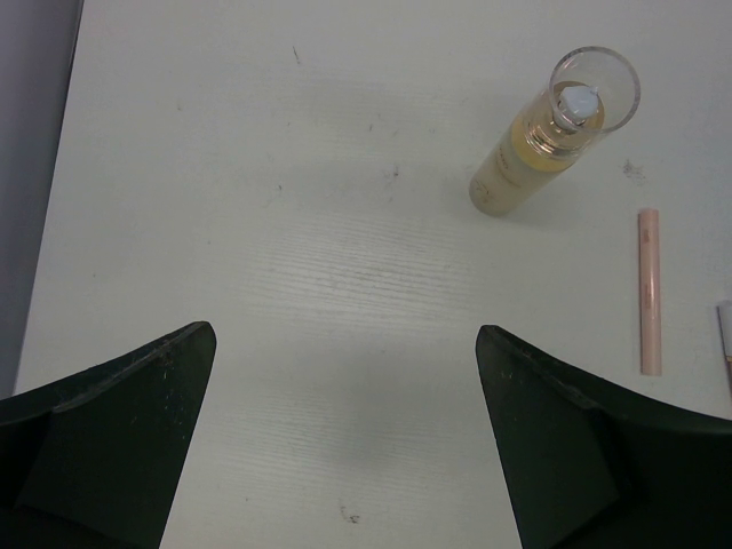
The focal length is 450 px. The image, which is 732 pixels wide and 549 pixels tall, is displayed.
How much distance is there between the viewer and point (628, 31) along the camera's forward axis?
37.0cm

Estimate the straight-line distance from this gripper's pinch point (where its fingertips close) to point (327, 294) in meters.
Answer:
0.209

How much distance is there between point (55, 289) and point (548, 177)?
0.381 meters

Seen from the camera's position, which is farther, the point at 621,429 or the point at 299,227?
the point at 299,227

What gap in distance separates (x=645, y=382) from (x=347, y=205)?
0.894 ft

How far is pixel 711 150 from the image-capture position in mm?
359

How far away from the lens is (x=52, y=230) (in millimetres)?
369

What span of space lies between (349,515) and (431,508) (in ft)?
0.208

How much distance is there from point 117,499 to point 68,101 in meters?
0.403

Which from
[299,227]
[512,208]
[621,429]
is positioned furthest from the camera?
[299,227]

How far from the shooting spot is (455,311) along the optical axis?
353mm

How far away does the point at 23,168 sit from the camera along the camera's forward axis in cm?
38.1

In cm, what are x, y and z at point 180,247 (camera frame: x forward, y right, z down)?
(36.4, -14.8, -2.8)

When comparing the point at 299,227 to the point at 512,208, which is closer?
the point at 512,208

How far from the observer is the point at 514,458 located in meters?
0.115

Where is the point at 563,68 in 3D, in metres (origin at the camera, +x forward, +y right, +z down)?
(0.202, 0.092, -0.098)

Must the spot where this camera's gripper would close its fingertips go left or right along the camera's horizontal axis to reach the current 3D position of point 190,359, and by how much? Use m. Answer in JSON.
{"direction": "left", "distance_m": 0.045}

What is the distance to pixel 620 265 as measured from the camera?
1.158ft

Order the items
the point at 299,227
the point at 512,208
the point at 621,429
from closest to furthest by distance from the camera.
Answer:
the point at 621,429, the point at 512,208, the point at 299,227

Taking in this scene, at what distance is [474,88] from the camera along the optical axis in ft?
1.213

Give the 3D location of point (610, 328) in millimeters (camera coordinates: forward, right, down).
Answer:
(349, 196, 37)

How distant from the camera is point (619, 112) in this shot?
204mm

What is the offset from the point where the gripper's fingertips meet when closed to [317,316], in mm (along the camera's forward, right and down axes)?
(207, -29, 10)

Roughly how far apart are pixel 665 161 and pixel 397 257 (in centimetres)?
23.2

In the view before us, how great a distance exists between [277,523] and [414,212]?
26.6cm

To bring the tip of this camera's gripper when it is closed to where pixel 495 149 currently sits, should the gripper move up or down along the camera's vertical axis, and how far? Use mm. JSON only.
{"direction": "up", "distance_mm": 102}
